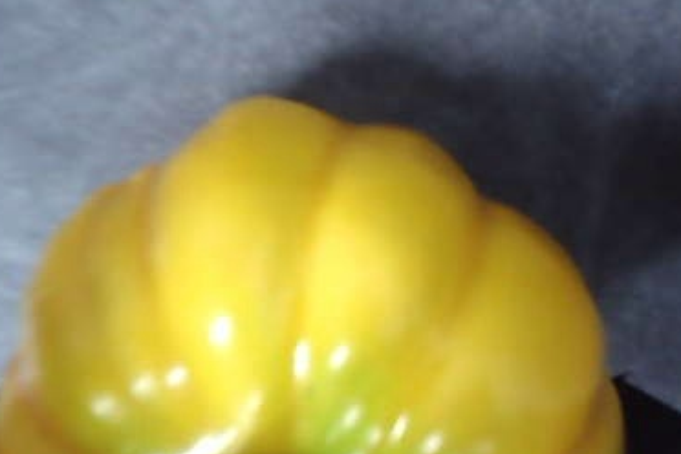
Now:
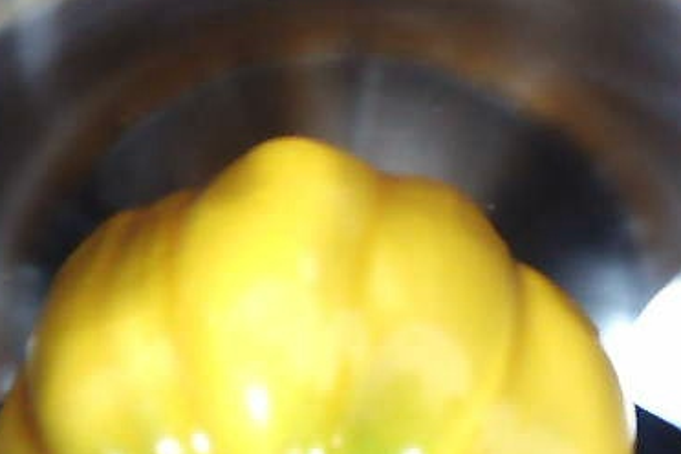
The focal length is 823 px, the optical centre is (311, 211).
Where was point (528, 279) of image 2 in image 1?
moved
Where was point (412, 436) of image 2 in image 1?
moved
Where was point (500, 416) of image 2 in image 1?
moved
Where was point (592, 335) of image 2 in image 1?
moved
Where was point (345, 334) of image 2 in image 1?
moved
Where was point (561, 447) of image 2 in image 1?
moved
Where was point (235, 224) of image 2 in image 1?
moved
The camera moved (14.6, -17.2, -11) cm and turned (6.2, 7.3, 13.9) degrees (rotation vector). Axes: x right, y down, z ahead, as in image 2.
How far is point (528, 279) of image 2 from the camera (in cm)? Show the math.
In image 1: it moved, so can't triangulate
Depth by eye ≈ 8.7 cm
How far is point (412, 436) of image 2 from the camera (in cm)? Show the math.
In image 1: it moved, so can't triangulate
Depth by eye ≈ 7.0 cm
